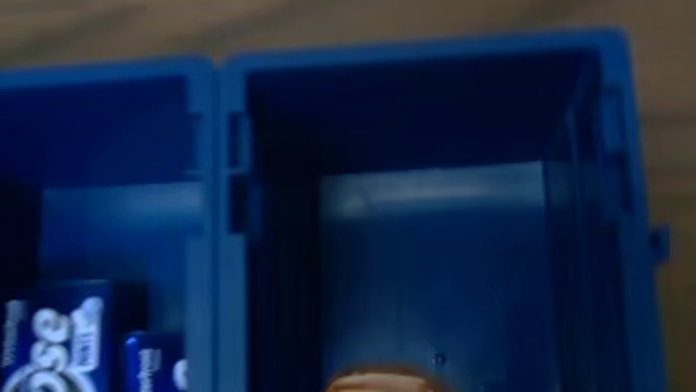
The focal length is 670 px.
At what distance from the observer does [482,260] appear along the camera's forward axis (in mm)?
227

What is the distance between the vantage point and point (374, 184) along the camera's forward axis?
238 millimetres

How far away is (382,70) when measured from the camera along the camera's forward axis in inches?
6.73

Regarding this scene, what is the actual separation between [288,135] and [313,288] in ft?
0.170

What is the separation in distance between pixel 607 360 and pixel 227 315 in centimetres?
9.1

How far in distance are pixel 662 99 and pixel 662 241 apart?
113mm

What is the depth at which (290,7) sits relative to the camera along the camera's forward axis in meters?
0.267

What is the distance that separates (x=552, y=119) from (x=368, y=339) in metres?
0.094

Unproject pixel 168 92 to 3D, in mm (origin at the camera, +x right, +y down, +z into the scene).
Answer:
(-46, -26, 182)

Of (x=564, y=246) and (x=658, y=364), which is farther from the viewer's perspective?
(x=564, y=246)

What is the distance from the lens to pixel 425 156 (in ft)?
0.735

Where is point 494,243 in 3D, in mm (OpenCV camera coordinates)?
(51, 17, 227)

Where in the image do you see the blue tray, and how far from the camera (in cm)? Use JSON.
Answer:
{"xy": [229, 186], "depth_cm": 16.2}

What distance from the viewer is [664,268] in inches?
8.78

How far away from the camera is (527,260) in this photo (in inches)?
8.83

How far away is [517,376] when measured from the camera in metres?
0.214

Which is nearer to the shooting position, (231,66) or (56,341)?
(231,66)

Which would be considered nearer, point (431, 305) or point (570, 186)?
point (570, 186)
